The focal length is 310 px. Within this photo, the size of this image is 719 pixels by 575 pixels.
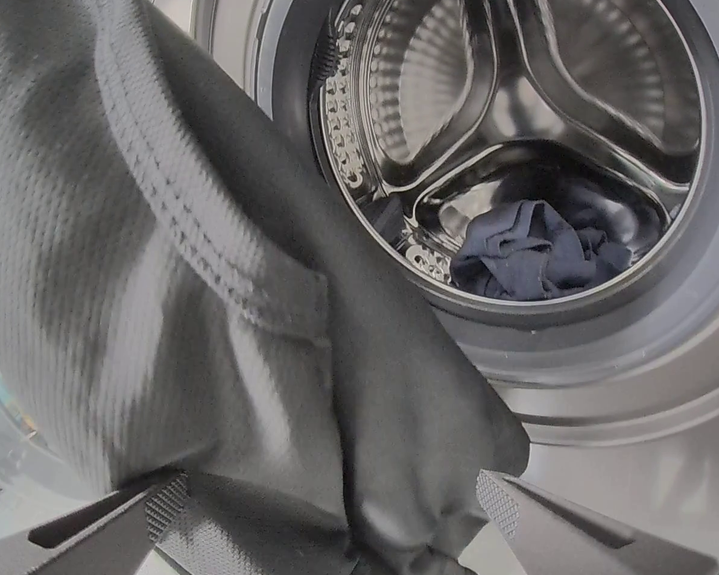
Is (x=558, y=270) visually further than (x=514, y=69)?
No

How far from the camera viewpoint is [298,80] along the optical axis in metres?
0.220

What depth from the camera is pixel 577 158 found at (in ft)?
1.139

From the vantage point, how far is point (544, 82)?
0.312 metres

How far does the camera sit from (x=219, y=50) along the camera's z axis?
208mm

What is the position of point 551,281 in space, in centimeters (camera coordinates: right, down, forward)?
(17.1, -0.8, 25.9)

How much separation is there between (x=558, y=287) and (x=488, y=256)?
0.071 metres

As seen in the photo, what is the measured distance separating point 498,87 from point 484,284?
25.1cm

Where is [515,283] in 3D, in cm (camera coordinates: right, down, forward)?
(14.1, -0.5, 27.2)

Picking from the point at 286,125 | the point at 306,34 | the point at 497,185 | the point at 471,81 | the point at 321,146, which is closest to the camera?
the point at 306,34

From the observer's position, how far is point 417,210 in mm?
532

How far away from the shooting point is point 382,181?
1.768 ft

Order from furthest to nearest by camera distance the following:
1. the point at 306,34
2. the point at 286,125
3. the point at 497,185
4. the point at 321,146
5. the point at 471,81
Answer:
1. the point at 497,185
2. the point at 471,81
3. the point at 321,146
4. the point at 286,125
5. the point at 306,34

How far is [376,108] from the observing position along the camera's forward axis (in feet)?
1.528

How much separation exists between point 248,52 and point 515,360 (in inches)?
12.21

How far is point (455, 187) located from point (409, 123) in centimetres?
12.2

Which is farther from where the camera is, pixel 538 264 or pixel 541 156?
pixel 541 156

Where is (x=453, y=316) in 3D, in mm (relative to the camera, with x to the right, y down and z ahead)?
(89, 27, 292)

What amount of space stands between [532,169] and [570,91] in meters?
0.121

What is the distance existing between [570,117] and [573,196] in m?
0.134

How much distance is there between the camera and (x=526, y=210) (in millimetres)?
320

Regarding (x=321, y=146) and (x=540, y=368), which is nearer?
(x=540, y=368)

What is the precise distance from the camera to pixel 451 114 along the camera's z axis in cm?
40.7
